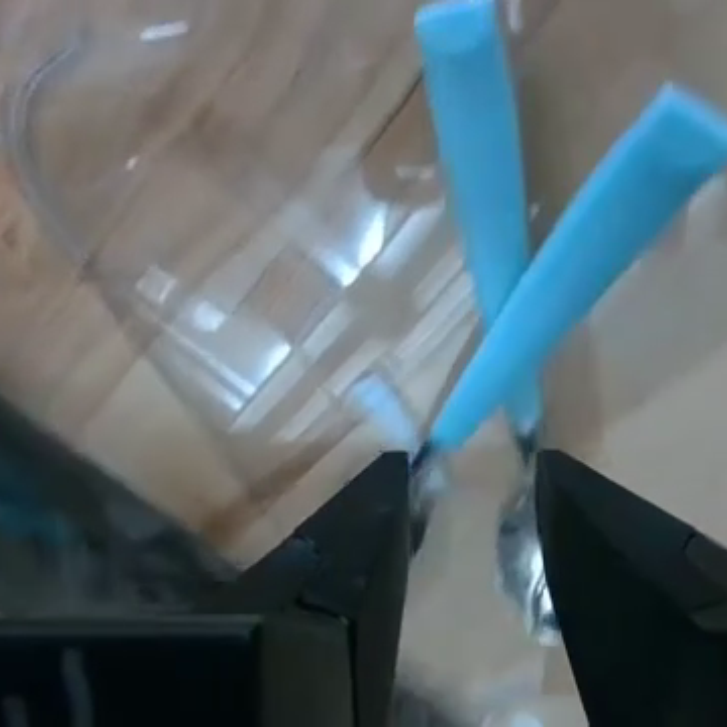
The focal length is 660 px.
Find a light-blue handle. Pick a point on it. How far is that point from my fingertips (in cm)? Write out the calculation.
Where the fingertips would meet: at (478, 483), depth ≈ 11.0 cm
Light-blue handle: at (677, 148), depth ≈ 12.5 cm
Forward = object depth - fingertip depth = 12.5 - 11.0 = 1.5 cm
Right of the fingertips ≈ 4.0 cm
Down from the fingertips ≈ -6.2 cm
Straight-line distance = sqrt(forward^2 + right^2 + down^2) = sqrt(1.5^2 + 4.0^2 + (-6.2)^2) = 7.5 cm
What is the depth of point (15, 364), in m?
0.20
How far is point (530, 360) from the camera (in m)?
0.15
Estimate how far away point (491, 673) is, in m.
0.23
